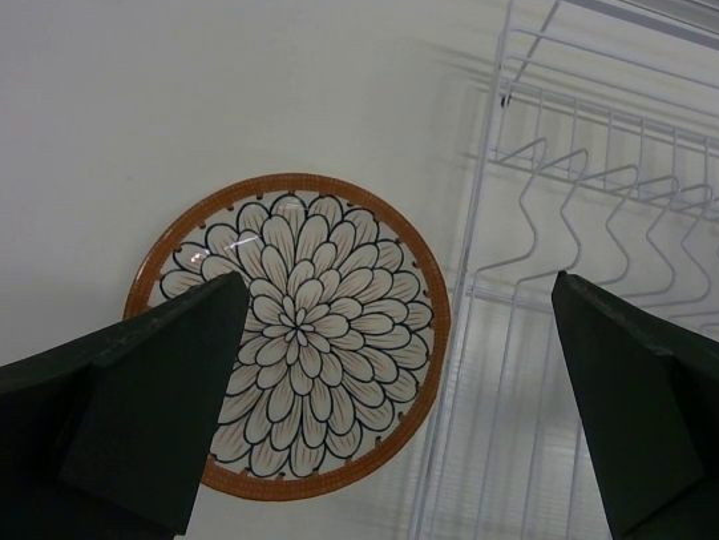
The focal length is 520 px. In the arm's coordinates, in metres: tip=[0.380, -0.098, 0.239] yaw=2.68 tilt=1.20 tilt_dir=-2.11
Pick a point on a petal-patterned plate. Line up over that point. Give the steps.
Petal-patterned plate: pixel (332, 386)
Where the gripper would land: (341, 351)
Gap right in the image ≈ -0.005 m
Gap up in the image ≈ -0.023 m
Image right, in the arm's axes = (cos(yaw), sin(yaw)) = (cos(2.68), sin(2.68)) = (-0.895, 0.445)
Image up, in the arm's axes = (-sin(yaw), cos(yaw)) = (-0.445, -0.895)
Move = gap right · image right + gap up · image up = -0.005 · (-0.895, 0.445) + (-0.023) · (-0.445, -0.895) = (0.015, 0.018) m
Target = tip + move = (0.380, -0.098) + (0.015, 0.018) = (0.395, -0.080) m
Distance to move = √(0.015² + 0.018²) = 0.023 m
Lined up before the move (within 0.02 m)? 0.023 ≥ 0.02, so no
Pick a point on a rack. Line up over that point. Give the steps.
Rack: pixel (651, 161)
Where the gripper would land: (341, 351)
Gap right in the image ≈ 0.264 m
Gap up in the image ≈ 0.164 m
Image right, in the arm's axes = (cos(yaw), sin(yaw)) = (cos(2.68), sin(2.68)) = (-0.895, 0.445)
Image up, in the arm's axes = (-sin(yaw), cos(yaw)) = (-0.445, -0.895)
Move = gap right · image right + gap up · image up = 0.264 · (-0.895, 0.445) + 0.164 · (-0.445, -0.895) = (-0.309, -0.029) m
Target = tip + move = (0.380, -0.098) + (-0.309, -0.029) = (0.071, -0.127) m
Distance to move = √((-0.309)² + (-0.029)²) = 0.310 m
Lined up before the move (within 0.02 m)? 0.310 ≥ 0.02, so no
